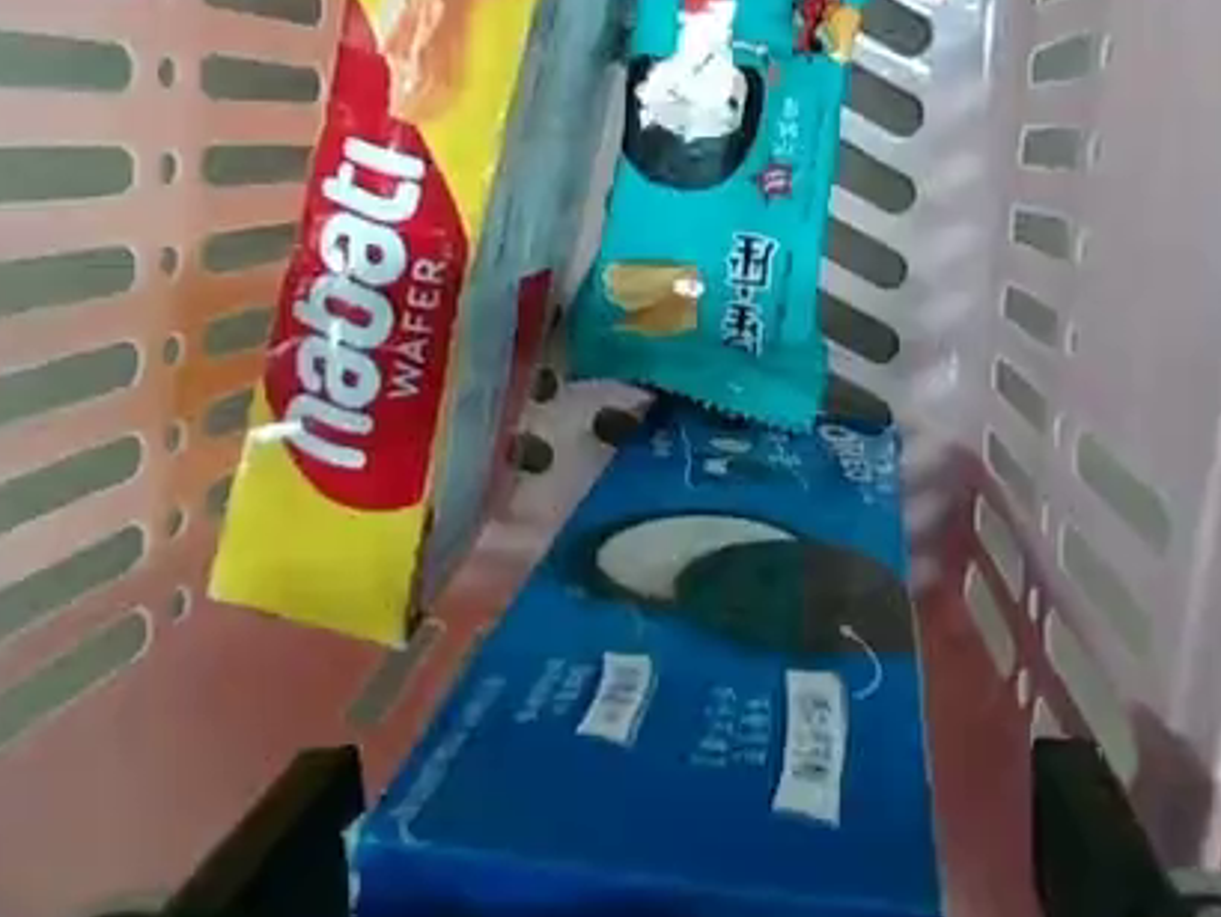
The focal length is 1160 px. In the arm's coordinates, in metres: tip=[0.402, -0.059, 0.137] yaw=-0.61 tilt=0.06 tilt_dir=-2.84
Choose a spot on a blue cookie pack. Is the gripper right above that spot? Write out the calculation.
Blue cookie pack: at (665, 760)
Going straight down, the gripper lands at: (709, 751)
Offset right in the picture ≈ -0.003 m
Offset up in the picture ≈ 0.014 m
Picture right, in the arm's axes = (cos(yaw), sin(yaw)) = (cos(-0.61), sin(-0.61)) = (0.820, -0.573)
Picture up, in the arm's axes = (-sin(yaw), cos(yaw)) = (0.573, 0.820)
Move = offset right × picture right + offset up × picture up = -0.003 × (0.820, -0.573) + 0.014 × (0.573, 0.820) = (0.006, 0.013) m
Goal = tip + move = (0.402, -0.059) + (0.006, 0.013) = (0.408, -0.046) m
Distance to move = √(0.006² + 0.013²) = 0.014 m
Lined up (within 0.02 m)? 0.014 < 0.02, so yes
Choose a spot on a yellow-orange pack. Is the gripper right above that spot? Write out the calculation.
Yellow-orange pack: at (424, 195)
Going straight down, the gripper lands at: (709, 751)
Offset right in the picture ≈ -0.048 m
Offset up in the picture ≈ 0.074 m
Picture right, in the arm's axes = (cos(yaw), sin(yaw)) = (cos(-0.61), sin(-0.61)) = (0.820, -0.573)
Picture up, in the arm's axes = (-sin(yaw), cos(yaw)) = (0.573, 0.820)
Move = offset right × picture right + offset up × picture up = -0.048 × (0.820, -0.573) + 0.074 × (0.573, 0.820) = (0.003, 0.088) m
Goal = tip + move = (0.402, -0.059) + (0.003, 0.088) = (0.405, 0.029) m
Distance to move = √(0.003² + 0.088²) = 0.088 m
Lined up (within 0.02 m)? 0.088 ≥ 0.02, so no
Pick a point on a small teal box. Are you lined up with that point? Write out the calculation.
Small teal box: at (731, 102)
Going straight down, the gripper lands at: (709, 751)
Offset right in the picture ≈ -0.003 m
Offset up in the picture ≈ 0.090 m
Picture right, in the arm's axes = (cos(yaw), sin(yaw)) = (cos(-0.61), sin(-0.61)) = (0.820, -0.573)
Picture up, in the arm's axes = (-sin(yaw), cos(yaw)) = (0.573, 0.820)
Move = offset right × picture right + offset up × picture up = -0.003 × (0.820, -0.573) + 0.090 × (0.573, 0.820) = (0.049, 0.076) m
Goal = tip + move = (0.402, -0.059) + (0.049, 0.076) = (0.451, 0.017) m
Distance to move = √(0.049² + 0.076²) = 0.090 m
Lined up (within 0.02 m)? 0.090 ≥ 0.02, so no
